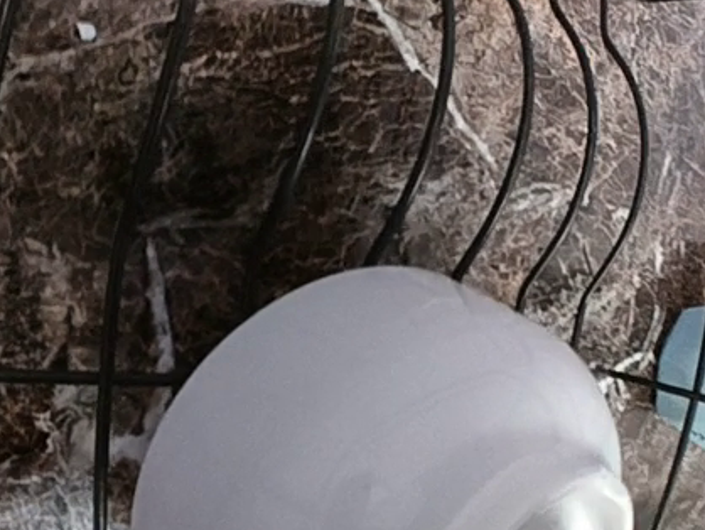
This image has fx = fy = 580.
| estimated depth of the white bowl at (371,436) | 3.1 in |
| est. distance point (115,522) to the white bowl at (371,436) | 3.0 in |
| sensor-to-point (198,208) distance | 4.8 in |
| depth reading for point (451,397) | 3.3 in |
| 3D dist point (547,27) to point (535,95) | 1.1 in |
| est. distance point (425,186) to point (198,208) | 2.6 in |
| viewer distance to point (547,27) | 7.2 in |
